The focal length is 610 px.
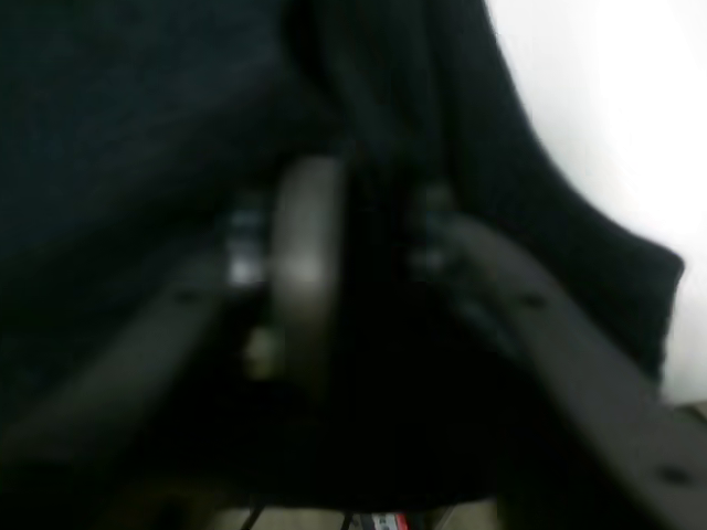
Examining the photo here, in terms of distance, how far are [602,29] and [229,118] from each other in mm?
82

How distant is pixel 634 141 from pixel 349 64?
0.06 metres

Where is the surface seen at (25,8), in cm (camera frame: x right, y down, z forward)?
(-8.0, -6.3, 14.7)

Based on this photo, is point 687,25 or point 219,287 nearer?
point 219,287

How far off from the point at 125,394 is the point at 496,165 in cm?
8.7

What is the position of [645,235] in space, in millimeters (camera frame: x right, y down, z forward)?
(63, -6, 131)

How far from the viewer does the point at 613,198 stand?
130 mm

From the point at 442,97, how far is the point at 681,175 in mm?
54

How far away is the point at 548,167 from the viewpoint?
127mm

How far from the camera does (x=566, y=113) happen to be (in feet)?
0.43

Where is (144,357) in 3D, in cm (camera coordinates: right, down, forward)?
(-2.5, 1.1, 7.4)

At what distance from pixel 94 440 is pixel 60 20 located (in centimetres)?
12.2

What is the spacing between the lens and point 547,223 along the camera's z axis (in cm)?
12.6

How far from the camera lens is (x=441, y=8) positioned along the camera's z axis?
4.81 inches

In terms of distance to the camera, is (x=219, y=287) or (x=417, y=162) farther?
(x=417, y=162)

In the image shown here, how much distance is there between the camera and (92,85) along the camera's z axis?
14.5 cm

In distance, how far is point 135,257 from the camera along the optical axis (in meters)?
0.15

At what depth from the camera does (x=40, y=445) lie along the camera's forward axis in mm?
61

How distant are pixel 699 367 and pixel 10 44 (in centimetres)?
18.1

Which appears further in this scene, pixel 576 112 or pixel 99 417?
pixel 576 112

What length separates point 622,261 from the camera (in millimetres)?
129
